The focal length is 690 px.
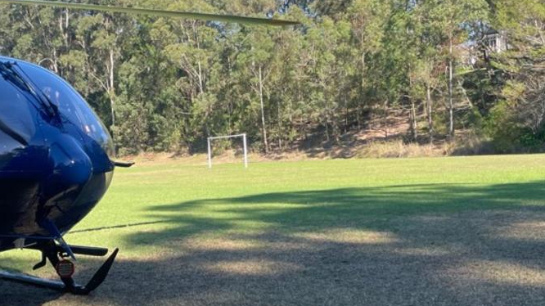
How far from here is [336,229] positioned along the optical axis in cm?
1033

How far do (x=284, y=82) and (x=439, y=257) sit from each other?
1651 inches

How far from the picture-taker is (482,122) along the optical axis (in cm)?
4238

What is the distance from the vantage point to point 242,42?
50.3 m

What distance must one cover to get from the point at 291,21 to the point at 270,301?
8.33 ft

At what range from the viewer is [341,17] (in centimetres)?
5069

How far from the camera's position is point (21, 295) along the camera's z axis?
6782mm

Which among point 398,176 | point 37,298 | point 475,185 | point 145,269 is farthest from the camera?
point 398,176

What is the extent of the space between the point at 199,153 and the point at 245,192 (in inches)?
1423

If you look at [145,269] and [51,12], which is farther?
[51,12]

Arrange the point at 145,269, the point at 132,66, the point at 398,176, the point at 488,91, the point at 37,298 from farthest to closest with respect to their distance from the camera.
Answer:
the point at 132,66 > the point at 488,91 > the point at 398,176 > the point at 145,269 > the point at 37,298

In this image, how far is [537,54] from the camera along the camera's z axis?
4044 cm

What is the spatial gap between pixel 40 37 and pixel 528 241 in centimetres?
5659

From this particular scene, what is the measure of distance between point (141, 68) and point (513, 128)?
95.2 feet

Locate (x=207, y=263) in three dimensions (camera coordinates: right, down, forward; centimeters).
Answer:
(-76, 127, 812)

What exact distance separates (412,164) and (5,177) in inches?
1074

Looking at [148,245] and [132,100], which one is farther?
[132,100]

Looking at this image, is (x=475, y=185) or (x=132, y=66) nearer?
(x=475, y=185)

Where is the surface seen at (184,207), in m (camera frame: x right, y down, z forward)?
(-1.89, 1.16, 14.82)

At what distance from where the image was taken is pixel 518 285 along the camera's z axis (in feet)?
20.9

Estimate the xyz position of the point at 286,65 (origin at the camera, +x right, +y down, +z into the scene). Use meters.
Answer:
(0.93, -6.19, 49.05)

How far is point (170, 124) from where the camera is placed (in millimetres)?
54895

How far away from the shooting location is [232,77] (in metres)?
51.0
